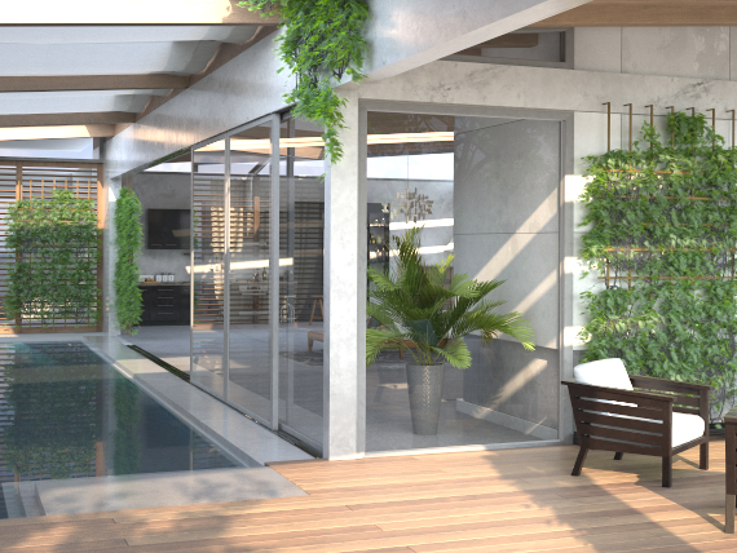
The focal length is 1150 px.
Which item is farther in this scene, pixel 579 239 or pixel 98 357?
pixel 98 357

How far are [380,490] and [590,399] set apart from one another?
62.5 inches

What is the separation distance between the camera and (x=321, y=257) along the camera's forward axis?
29.1ft

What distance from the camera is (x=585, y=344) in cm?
903

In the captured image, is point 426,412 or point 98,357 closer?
point 426,412

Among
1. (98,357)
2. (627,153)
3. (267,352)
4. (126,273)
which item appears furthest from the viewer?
(126,273)

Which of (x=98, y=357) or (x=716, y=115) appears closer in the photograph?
(x=716, y=115)

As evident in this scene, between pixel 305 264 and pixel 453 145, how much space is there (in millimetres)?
1564

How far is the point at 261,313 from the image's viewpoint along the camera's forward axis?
10.3 m

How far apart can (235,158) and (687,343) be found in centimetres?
467

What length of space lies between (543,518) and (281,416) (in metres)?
3.81

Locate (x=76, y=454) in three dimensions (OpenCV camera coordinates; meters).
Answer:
(-2.29, 1.40, 9.16)

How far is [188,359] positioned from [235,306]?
5.01m

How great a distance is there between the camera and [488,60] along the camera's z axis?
28.8 ft

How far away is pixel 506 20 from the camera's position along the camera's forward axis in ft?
18.7

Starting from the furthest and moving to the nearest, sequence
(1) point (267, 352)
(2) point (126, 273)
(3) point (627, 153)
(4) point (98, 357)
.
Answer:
(2) point (126, 273)
(4) point (98, 357)
(1) point (267, 352)
(3) point (627, 153)

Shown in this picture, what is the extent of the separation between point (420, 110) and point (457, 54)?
0.53 metres

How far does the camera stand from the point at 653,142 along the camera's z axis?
9026 mm

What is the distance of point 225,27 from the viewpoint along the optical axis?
1028 cm

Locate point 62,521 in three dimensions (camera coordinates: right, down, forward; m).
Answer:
(-1.72, 1.38, 6.58)

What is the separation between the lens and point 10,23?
28.9 feet

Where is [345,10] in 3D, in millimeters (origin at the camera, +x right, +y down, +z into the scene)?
(-149, -1756, 7543)

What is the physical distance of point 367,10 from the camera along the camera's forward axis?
7.56 m
